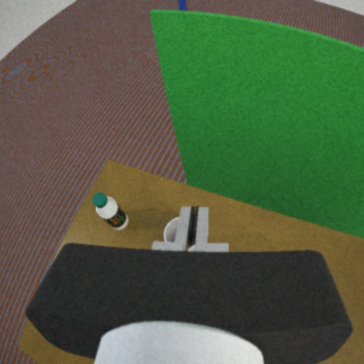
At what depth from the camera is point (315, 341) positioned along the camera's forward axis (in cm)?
7.3

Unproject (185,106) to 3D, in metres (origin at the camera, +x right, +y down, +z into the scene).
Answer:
(0.009, -0.278, 0.928)

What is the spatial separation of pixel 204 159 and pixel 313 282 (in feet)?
3.64

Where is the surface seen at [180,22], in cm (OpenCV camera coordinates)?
(-1.7, -44.1, 62.4)

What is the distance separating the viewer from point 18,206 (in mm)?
1808

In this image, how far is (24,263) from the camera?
5.129ft

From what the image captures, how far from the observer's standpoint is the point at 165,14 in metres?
0.62

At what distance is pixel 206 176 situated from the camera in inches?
51.87

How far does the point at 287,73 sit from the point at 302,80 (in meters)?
0.05

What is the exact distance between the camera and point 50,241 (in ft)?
5.31

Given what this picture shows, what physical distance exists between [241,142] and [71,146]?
157.8 cm

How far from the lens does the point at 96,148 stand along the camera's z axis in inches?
77.40

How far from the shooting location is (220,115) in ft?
2.92

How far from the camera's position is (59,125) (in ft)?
7.17

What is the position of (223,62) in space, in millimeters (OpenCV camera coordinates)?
(114, -348, 685)
